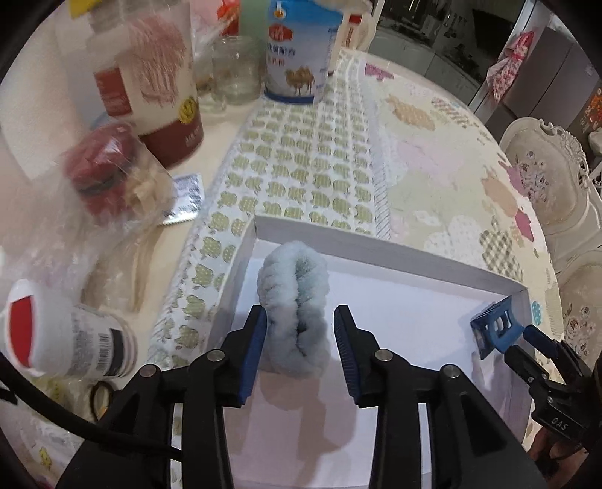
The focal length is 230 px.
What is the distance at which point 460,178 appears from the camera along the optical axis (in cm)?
28.9

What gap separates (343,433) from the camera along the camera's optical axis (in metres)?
0.134

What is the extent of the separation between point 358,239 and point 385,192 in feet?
0.329

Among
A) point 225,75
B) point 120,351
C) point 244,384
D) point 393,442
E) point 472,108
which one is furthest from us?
point 472,108

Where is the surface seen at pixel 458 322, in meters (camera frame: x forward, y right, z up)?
(0.185, 0.157, -0.070)

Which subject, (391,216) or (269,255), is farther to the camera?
(391,216)

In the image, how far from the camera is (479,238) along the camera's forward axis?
0.795 feet

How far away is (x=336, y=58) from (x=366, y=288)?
17.82 inches

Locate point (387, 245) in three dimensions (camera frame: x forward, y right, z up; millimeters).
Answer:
(177, 69, 6)

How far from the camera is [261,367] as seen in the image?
0.492 ft

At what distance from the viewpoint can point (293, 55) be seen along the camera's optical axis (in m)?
0.223

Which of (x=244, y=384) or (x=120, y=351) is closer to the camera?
(x=244, y=384)

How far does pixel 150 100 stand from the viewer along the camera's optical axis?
141 mm

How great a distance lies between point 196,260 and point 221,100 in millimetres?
263

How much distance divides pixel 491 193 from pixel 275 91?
1.307ft

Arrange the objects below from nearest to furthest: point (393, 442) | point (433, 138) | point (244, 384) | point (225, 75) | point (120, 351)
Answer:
point (393, 442) → point (244, 384) → point (120, 351) → point (225, 75) → point (433, 138)

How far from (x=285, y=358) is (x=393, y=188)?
0.721 ft

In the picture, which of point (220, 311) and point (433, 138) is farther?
point (433, 138)

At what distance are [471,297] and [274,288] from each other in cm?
21.6

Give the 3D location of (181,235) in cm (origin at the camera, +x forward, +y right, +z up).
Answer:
(19.2, -10.9, 1.6)

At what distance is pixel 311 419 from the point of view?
0.137 meters

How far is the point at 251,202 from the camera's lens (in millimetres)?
211

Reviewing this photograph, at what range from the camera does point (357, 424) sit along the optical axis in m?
0.138
